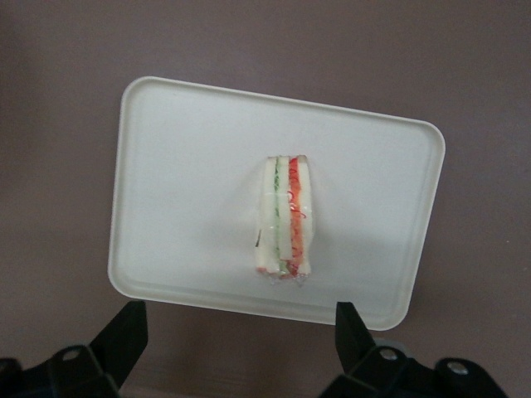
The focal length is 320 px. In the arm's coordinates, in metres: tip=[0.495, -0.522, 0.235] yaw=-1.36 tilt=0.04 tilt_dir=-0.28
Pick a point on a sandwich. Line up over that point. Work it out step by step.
Sandwich: at (284, 216)
Spot straight below the gripper: (253, 221)
Offset right in the picture ≈ 0.033 m
Offset up in the picture ≈ 0.016 m
Picture right, in the arm's axes = (cos(yaw), sin(yaw)) = (cos(-1.36), sin(-1.36)) = (0.209, -0.978)
Picture up, in the arm's axes = (-sin(yaw), cos(yaw)) = (0.978, 0.209)
Move = offset right × picture right + offset up × picture up = 0.033 × (0.209, -0.978) + 0.016 × (0.978, 0.209) = (0.023, -0.029) m
New position = tip + move = (0.495, -0.522) + (0.023, -0.029) = (0.518, -0.551) m
Length of the move = √(0.023² + (-0.029)²) = 0.037 m
Already lined up (within 0.02 m)? 0.037 ≥ 0.02, so no
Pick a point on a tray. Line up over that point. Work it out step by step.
Tray: at (182, 173)
Spot straight below the gripper: (253, 221)
Offset right in the picture ≈ -0.084 m
Offset up in the picture ≈ 0.059 m
Picture right, in the arm's axes = (cos(yaw), sin(yaw)) = (cos(-1.36), sin(-1.36)) = (0.209, -0.978)
Picture up, in the arm's axes = (-sin(yaw), cos(yaw)) = (0.978, 0.209)
Move = offset right × picture right + offset up × picture up = -0.084 × (0.209, -0.978) + 0.059 × (0.978, 0.209) = (0.040, 0.094) m
New position = tip + move = (0.495, -0.522) + (0.040, 0.094) = (0.535, -0.428) m
Length of the move = √(0.040² + 0.094²) = 0.102 m
Already lined up (within 0.02 m)? 0.102 ≥ 0.02, so no
